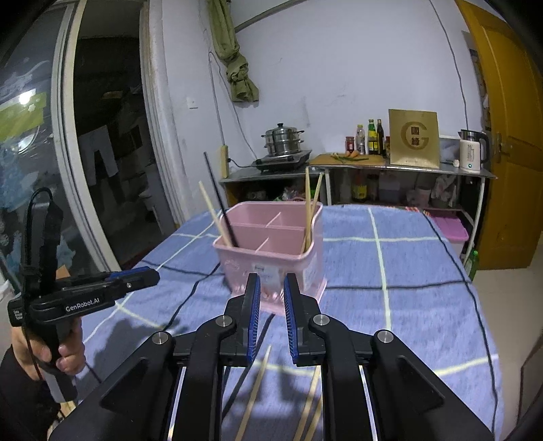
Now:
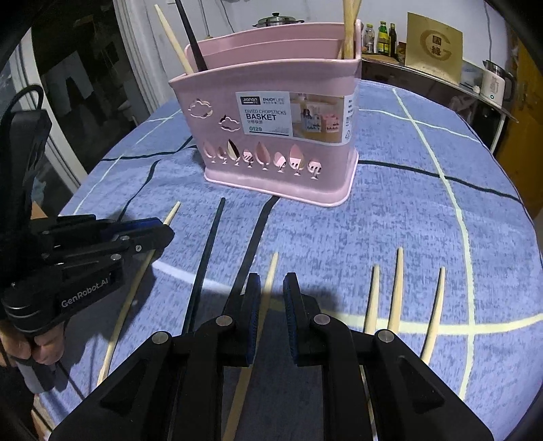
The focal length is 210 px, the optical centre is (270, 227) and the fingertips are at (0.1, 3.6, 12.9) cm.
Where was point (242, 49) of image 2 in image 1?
[254, 226]
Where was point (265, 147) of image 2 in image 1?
[267, 288]
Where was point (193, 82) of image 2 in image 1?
[228, 252]
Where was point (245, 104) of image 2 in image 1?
[256, 269]
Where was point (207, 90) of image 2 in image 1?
[236, 257]
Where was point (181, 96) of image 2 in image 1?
[220, 254]
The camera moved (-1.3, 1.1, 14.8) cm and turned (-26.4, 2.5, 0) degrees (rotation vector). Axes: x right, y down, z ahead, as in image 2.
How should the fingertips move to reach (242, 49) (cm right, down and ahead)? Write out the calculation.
Match in image 1: (254, 226)
Lens distortion: too large to triangulate
Estimated depth ≈ 12.4 cm
Right of the camera ≈ -2.3 cm
Down from the camera ≈ -14.6 cm
Offset = (right, down, depth) − fingertips = (-2.3, -14.6, 12.4) − (0.1, 3.6, 12.9) = (-2.4, -18.2, -0.5) cm
Would the fingertips close on that exact spot? no
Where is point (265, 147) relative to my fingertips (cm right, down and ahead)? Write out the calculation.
Match in image 1: (267, 288)
Lens distortion: too large to triangulate
Estimated depth ≈ 14.6 cm
Right of the camera ≈ -0.4 cm
Down from the camera ≈ -5.9 cm
Offset = (right, down, depth) − fingertips = (-0.4, -5.9, 14.6) − (0.1, 3.6, 12.9) = (-0.5, -9.5, 1.7) cm
Would the fingertips close on that exact spot? no
